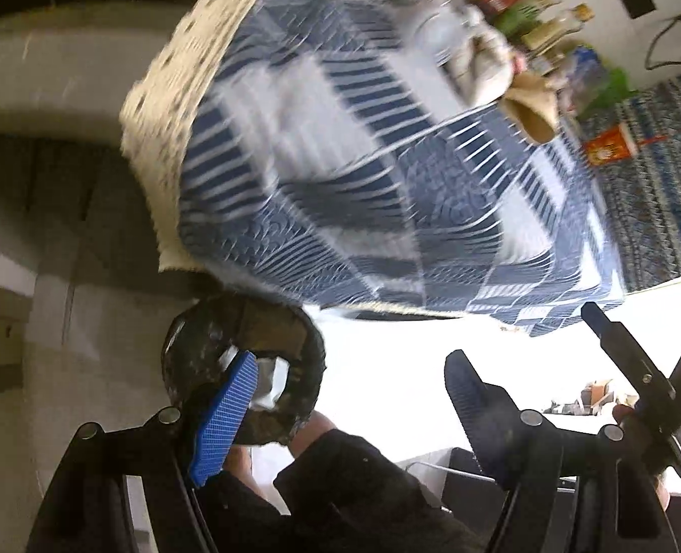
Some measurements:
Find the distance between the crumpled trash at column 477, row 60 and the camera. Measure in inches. 8.5 in.
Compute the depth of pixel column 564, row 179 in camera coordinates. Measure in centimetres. 34.9 cm.
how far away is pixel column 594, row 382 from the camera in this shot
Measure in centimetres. 206.9 cm.
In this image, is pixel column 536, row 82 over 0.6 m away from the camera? No.
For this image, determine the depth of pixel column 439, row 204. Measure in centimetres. 18.9 cm.
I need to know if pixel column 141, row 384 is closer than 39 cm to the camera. No.
